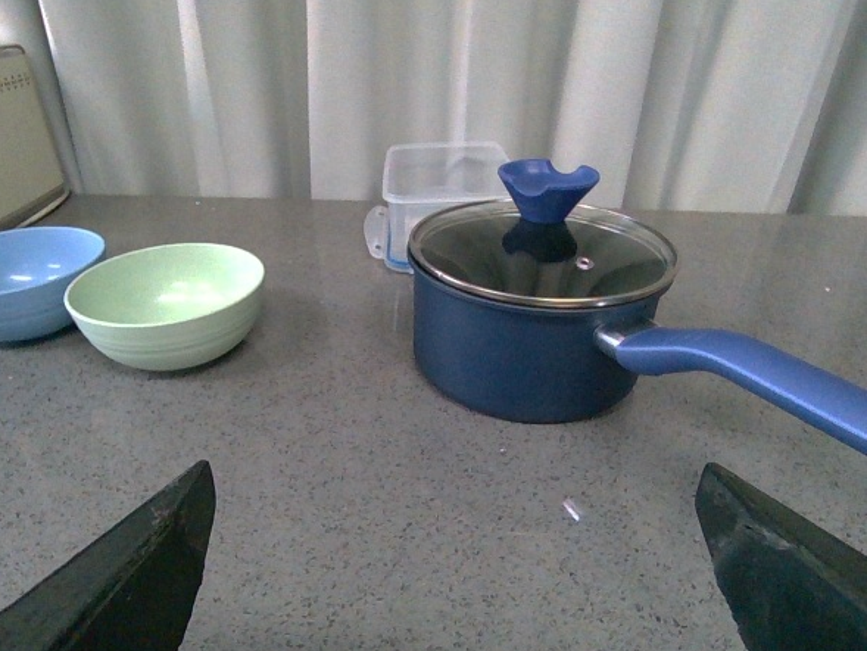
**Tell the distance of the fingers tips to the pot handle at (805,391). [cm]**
My estimate: 21 cm.

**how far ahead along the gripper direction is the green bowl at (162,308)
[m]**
Looks like 0.35 m.

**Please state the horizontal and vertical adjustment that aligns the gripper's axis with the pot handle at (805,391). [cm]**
Move 16 cm right and 7 cm down.

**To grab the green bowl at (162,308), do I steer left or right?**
Hmm, left.

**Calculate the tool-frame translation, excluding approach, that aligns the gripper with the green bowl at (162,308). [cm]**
It's 20 cm left and 14 cm down in the gripper's frame.

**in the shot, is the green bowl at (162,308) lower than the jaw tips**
No.

